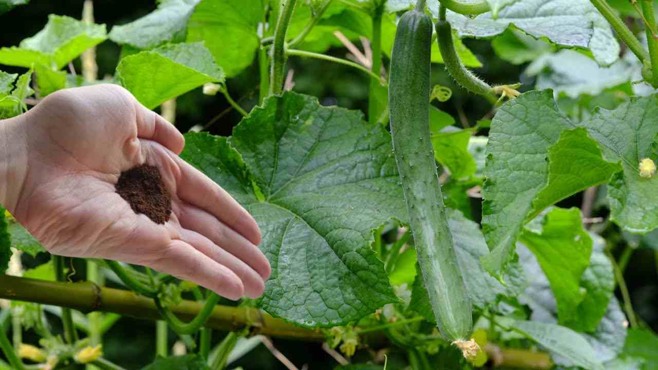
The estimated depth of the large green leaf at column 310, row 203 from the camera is 29.8 inches.
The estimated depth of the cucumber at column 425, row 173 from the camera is 26.4 inches.
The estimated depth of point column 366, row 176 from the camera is 30.3 inches.
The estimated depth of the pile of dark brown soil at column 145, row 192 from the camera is 28.2 inches.
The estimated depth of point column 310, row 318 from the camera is 27.8 inches.
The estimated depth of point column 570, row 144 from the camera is 24.9 inches.
